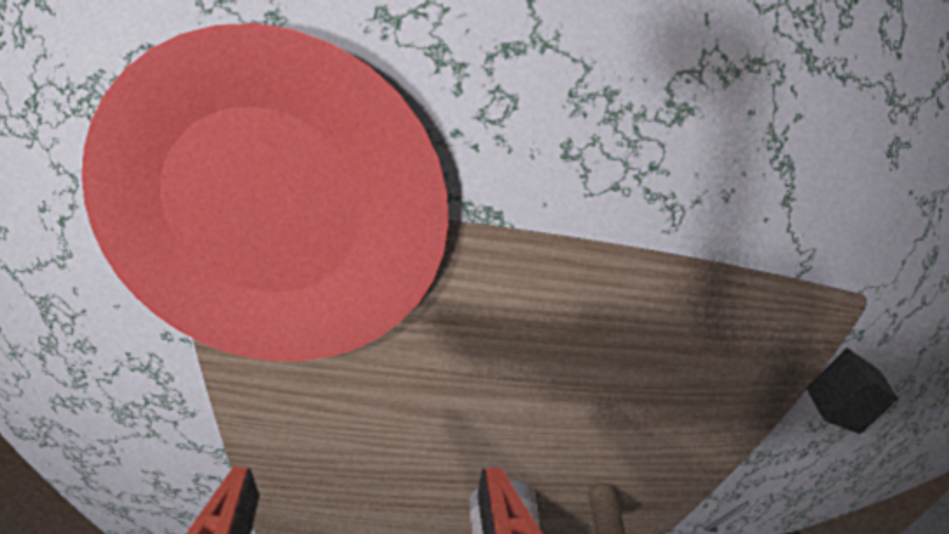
Q1. The plate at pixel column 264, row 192 — depth in mm? No need to be exact. Spell it out.
A1. two hundred seventeen millimetres

Q2. By how much should the gripper move forward to bring its tips level with the cylinder in mm? No need to be exact. Spell it out.
A2. one hundred eighteen millimetres

Q3. With respect to the gripper, is the block located on the left or on the right?
A3. right

Q4. Relative to the hand, does the plate fall on the left or right?
A4. left

Q5. How far forward must the end effector still travel before its fingertips draw even with the block in mm? No need to be exact. Spell it out.
A5. ninety-one millimetres

Q6. Given the gripper's current pointing direction, how far ahead of the fingertips is the spot at pixel column 862, row 301 in mm? No need to be exact. Spell it out.
A6. one hundred seventeen millimetres

Q7. If the end effector travels 190 millimetres straight along where it's pointed, does it stop short of the spot at pixel column 131, row 81?
A7. no

Q8. By how much should the gripper move forward to bring its tips level with the spot at pixel column 852, row 407 in mm? No need to be exact. Spell it out.
A8. ninety-one millimetres

